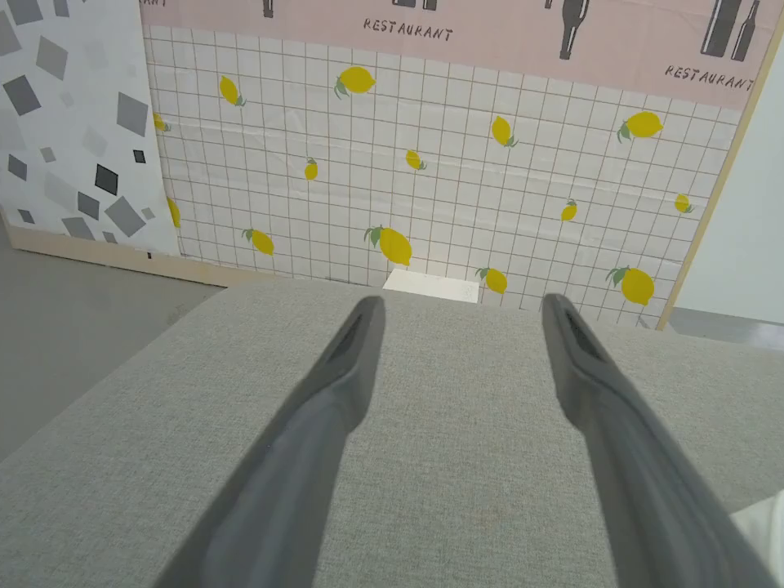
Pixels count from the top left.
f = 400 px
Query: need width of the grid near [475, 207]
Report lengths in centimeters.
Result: Around 46.6 cm
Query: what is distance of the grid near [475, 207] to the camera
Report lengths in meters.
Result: Around 0.918 m
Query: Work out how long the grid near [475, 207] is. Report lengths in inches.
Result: Around 49.5 in
